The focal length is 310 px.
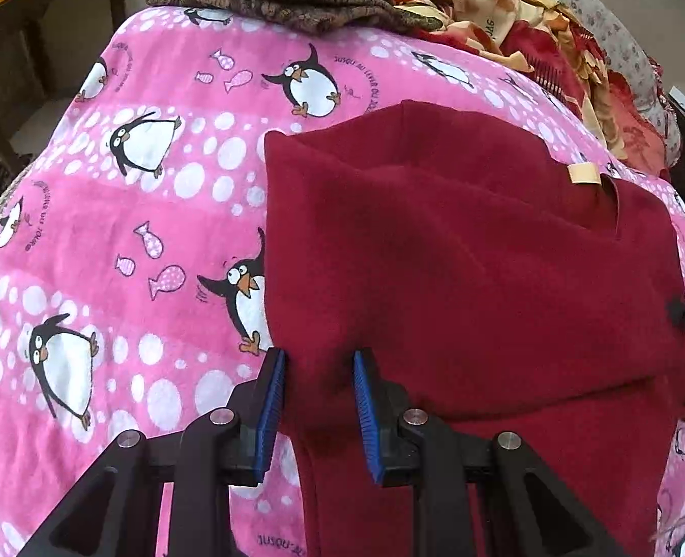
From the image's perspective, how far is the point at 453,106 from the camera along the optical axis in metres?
0.18

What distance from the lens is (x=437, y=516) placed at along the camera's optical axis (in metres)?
0.05

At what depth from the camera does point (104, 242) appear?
5.15 inches

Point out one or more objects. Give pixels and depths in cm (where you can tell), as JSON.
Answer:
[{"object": "dark wooden table", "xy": [18, 23]}, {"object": "pink penguin-print blanket", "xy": [119, 241], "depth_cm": 13.4}, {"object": "tan label", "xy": [585, 174]}, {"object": "dark red fleece garment", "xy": [475, 262], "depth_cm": 14.1}]

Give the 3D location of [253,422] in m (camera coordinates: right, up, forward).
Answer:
(-0.024, -0.039, 0.076)

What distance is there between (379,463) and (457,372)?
75mm

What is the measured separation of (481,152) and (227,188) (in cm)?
15.2

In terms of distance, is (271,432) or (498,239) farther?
(498,239)

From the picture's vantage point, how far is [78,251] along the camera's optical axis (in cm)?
12.4

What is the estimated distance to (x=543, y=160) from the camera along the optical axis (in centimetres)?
17.0

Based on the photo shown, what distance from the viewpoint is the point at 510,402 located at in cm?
13.4

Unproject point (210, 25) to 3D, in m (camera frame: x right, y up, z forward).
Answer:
(-0.096, 0.192, 0.162)

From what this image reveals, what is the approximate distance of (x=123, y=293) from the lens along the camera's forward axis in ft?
0.41

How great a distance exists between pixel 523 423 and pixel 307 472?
11.6cm

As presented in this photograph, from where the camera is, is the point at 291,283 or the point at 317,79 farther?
the point at 317,79

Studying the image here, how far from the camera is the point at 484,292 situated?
13.8 cm

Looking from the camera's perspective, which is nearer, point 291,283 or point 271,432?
point 271,432

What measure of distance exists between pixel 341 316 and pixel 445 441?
0.06 metres
